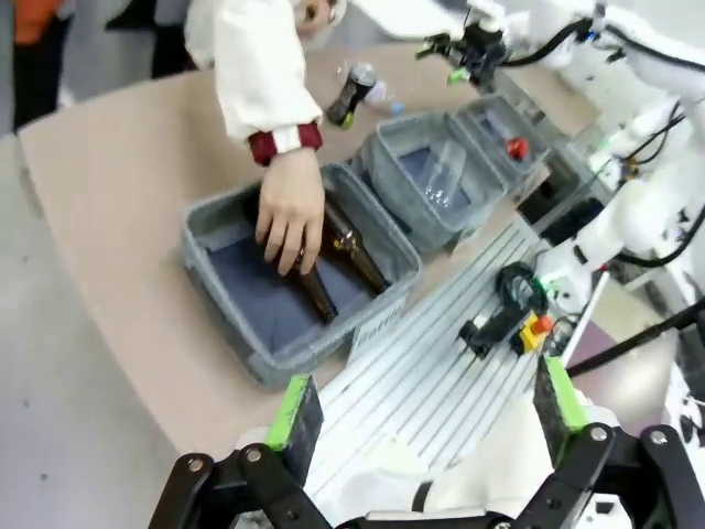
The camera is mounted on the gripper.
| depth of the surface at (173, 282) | 47.2 centimetres |
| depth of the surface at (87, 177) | 46.7 centimetres |
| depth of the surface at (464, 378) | 78.9 centimetres |
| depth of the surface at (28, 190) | 105.9 centimetres |
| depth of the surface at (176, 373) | 42.4 centimetres |
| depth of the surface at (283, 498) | 7.9 centimetres |
